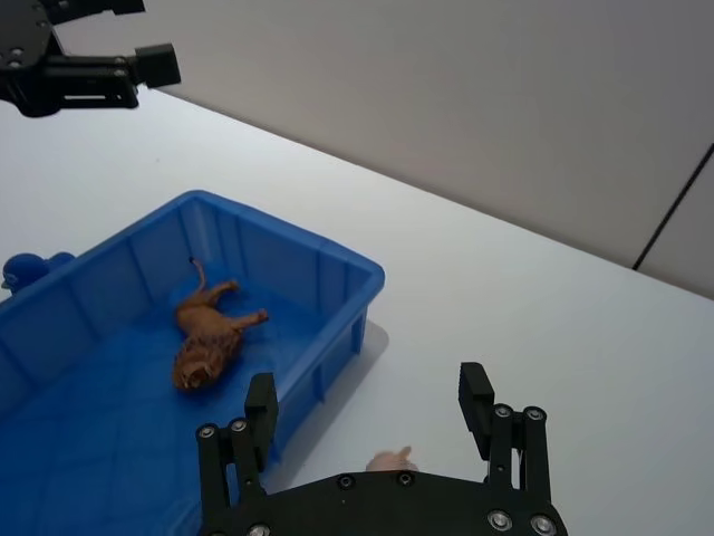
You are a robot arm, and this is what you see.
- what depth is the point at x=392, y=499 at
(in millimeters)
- Roughly 105 mm
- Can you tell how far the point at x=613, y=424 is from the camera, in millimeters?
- Roughly 299 mm
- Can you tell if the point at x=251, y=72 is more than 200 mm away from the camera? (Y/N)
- Y
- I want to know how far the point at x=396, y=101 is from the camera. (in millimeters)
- Roughly 474 mm
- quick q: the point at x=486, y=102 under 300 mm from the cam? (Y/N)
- N
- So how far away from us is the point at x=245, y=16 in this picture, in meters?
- Roughly 0.525 m
